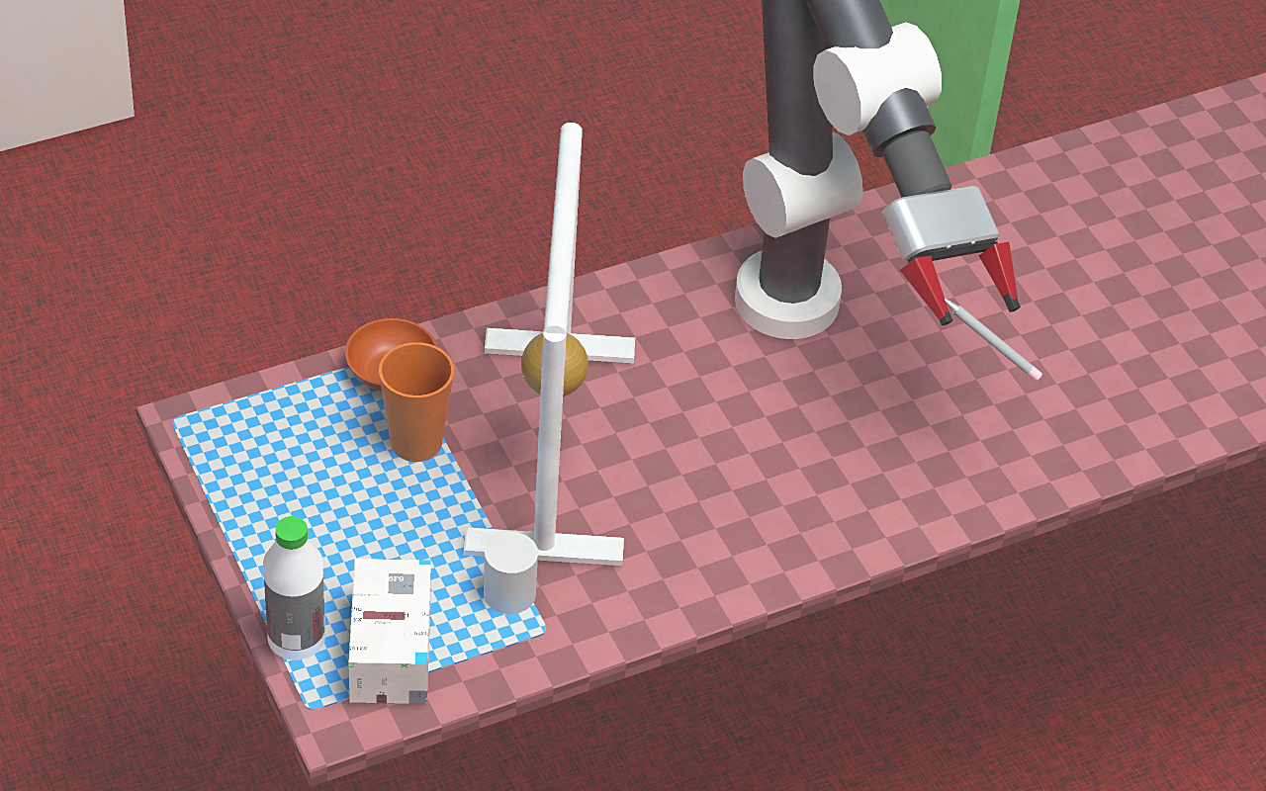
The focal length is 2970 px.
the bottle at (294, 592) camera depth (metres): 2.81
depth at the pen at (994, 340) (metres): 2.87
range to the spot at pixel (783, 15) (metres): 2.97
